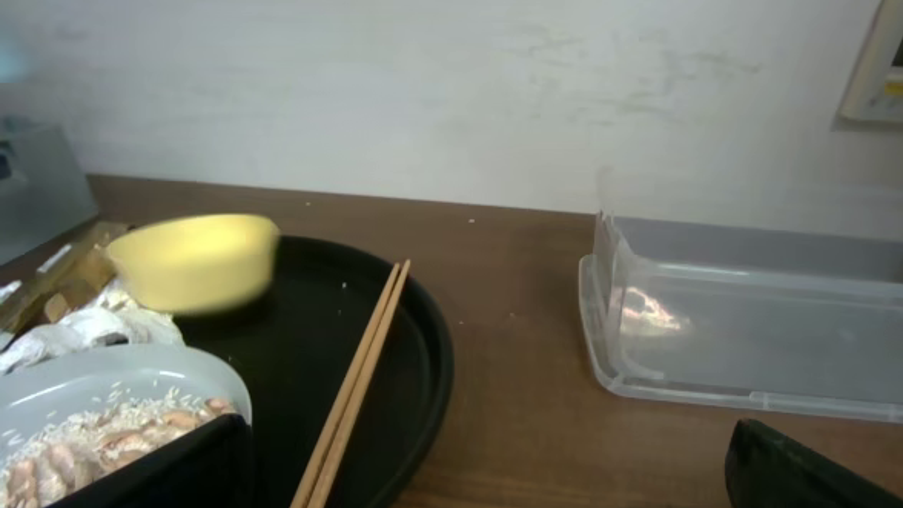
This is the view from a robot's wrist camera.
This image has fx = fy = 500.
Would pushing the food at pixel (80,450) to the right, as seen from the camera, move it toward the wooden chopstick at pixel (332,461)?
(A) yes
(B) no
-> A
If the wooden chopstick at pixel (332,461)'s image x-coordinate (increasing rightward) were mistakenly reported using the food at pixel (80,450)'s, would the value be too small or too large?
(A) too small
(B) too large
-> A
